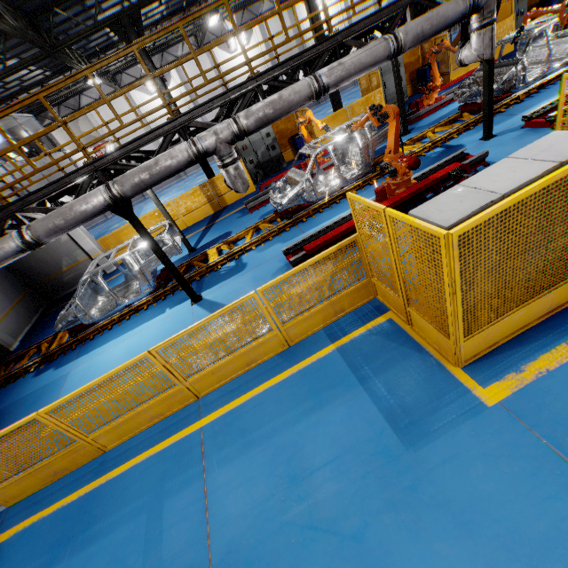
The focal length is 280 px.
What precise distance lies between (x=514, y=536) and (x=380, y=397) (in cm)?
179

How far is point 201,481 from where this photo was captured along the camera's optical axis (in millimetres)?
4215

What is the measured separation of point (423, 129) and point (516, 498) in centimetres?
1280

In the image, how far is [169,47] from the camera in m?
23.3

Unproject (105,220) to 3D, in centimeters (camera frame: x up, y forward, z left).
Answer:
(614, 2748, 1731)

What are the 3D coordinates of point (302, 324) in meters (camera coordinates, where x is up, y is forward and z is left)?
(-0.77, 5.40, -0.35)

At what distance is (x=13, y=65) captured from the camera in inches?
429

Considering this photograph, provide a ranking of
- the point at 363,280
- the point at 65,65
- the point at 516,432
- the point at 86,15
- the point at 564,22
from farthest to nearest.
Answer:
the point at 65,65, the point at 86,15, the point at 564,22, the point at 363,280, the point at 516,432

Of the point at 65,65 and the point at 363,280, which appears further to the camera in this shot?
the point at 65,65

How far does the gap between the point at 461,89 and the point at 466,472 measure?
1265 cm

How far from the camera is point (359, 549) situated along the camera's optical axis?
118 inches

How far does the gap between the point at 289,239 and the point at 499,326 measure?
6.20 meters

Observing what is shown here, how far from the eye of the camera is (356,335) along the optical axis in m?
5.11

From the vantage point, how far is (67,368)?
27.5 ft

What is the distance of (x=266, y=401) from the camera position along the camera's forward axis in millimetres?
4816

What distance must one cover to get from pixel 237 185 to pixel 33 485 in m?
7.15

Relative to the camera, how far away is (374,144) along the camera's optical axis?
29.3 feet

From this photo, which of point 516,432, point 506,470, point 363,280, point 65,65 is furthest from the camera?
point 65,65

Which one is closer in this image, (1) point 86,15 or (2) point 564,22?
(2) point 564,22

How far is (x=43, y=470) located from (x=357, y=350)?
6074 millimetres

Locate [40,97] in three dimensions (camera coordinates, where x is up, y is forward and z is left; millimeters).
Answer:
(3559, 5410, 4641)

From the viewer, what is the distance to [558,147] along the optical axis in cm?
317
